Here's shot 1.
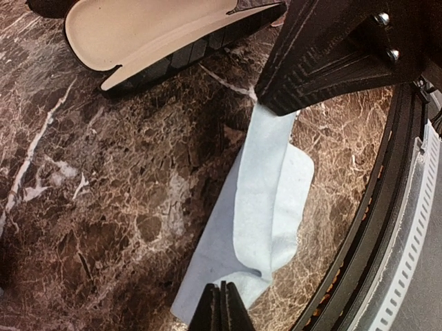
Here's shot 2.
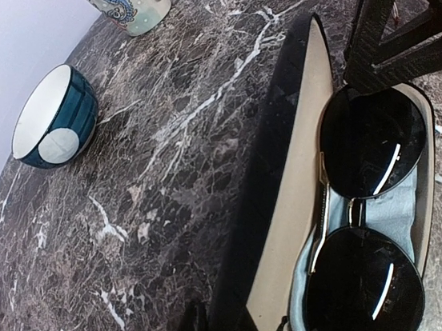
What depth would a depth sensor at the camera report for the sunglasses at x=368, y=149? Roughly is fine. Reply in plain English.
I'd estimate 12 centimeters.
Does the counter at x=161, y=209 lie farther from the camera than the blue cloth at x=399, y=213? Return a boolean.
true
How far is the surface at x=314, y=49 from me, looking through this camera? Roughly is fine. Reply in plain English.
Close to 11 centimeters.
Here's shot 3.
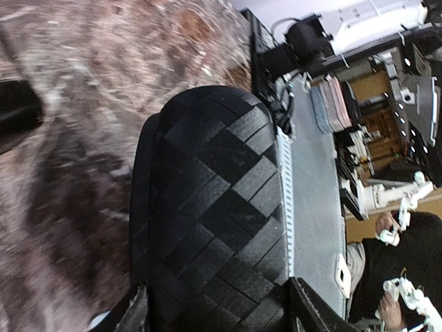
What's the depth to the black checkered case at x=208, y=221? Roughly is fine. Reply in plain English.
It's roughly 9 centimeters from the lens.
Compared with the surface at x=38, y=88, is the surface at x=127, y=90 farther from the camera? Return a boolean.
true
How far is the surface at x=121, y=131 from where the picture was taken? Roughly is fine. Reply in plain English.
Depth: 18 centimeters.
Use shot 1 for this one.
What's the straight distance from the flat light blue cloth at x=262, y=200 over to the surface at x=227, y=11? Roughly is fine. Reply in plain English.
About 18 centimeters, straight-line.
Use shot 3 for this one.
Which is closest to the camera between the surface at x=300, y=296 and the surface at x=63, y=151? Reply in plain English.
Looks like the surface at x=300, y=296.
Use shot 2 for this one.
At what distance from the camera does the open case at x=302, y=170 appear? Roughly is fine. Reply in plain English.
Close to 11 centimeters.
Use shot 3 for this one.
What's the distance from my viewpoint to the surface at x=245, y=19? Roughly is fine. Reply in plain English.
I'd say 49 centimeters.
